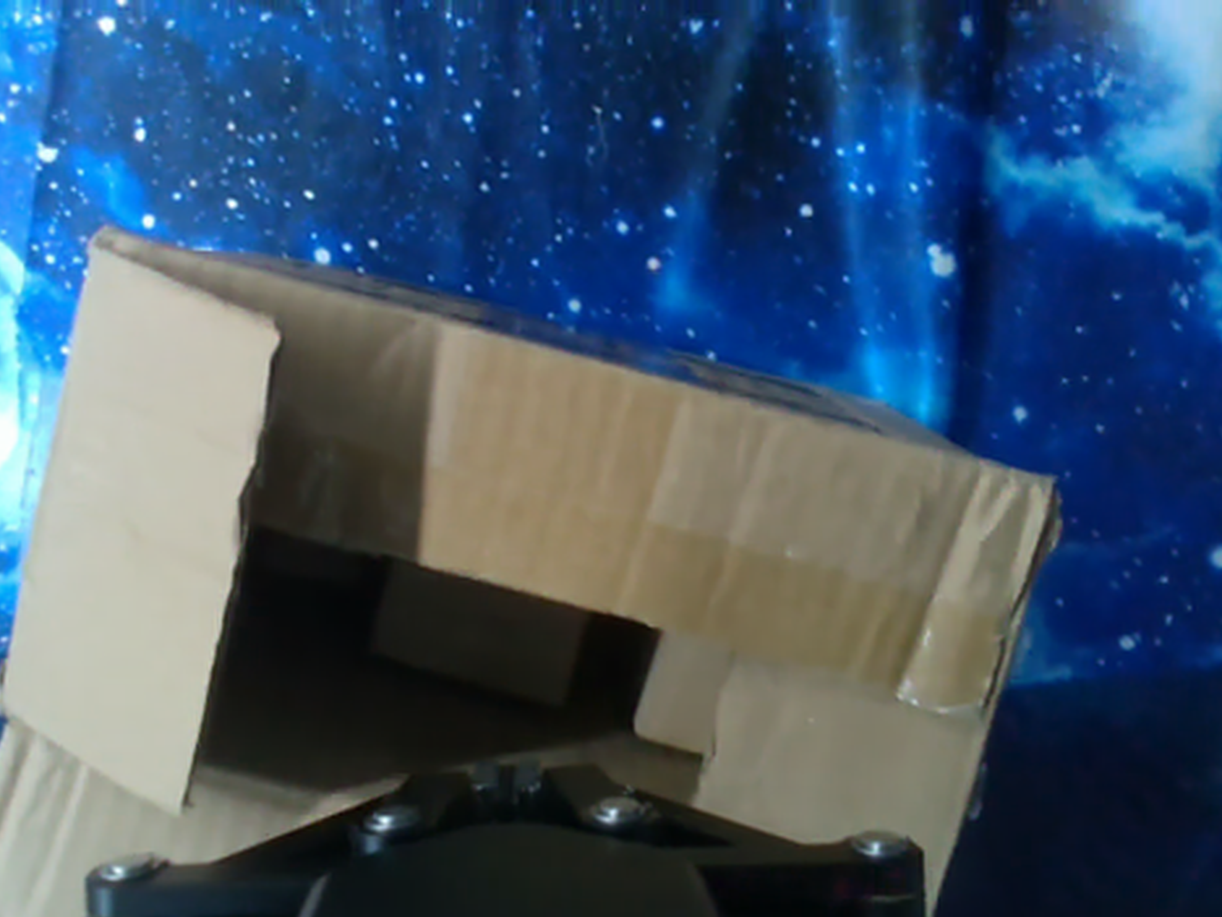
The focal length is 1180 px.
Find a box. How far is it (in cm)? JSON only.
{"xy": [714, 505], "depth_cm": 25.1}
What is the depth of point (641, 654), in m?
0.34
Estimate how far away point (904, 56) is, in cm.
36.2
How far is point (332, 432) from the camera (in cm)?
25.2
